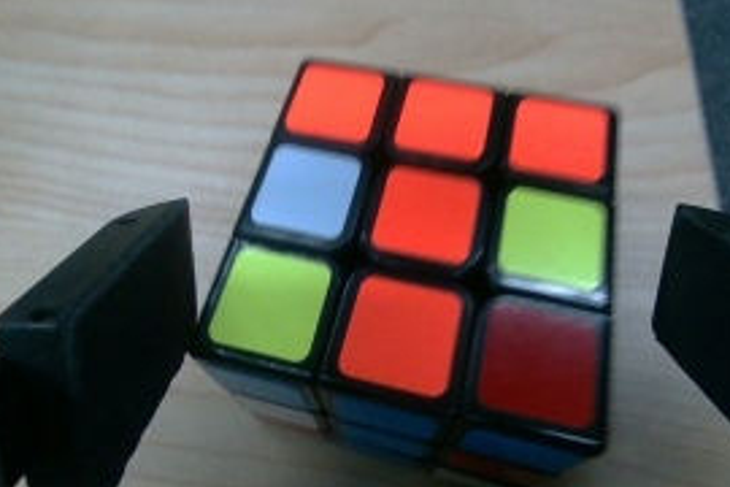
Question: Determine whether the puzzle cube at [404, 326] is narrower than 100 millimetres. (Y/N)
Answer: Y

